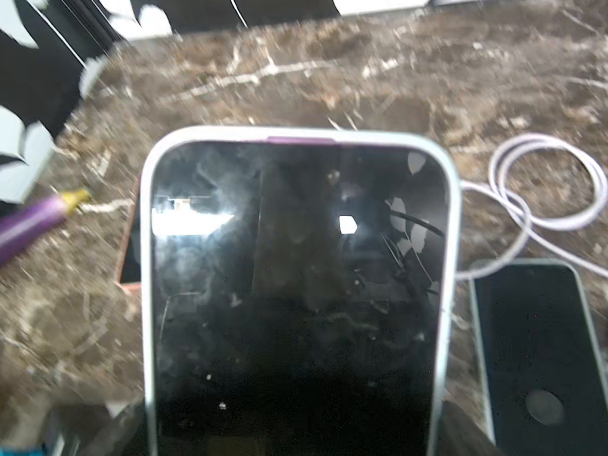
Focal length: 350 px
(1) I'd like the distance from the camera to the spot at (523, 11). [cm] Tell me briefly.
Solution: Somewhere near 40.3 centimetres.
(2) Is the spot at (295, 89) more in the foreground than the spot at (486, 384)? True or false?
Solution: False
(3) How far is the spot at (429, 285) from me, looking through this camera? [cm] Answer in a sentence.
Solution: That's 8.4 centimetres.
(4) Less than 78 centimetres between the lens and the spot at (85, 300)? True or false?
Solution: True
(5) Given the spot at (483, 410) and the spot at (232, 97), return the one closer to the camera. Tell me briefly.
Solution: The spot at (483, 410).
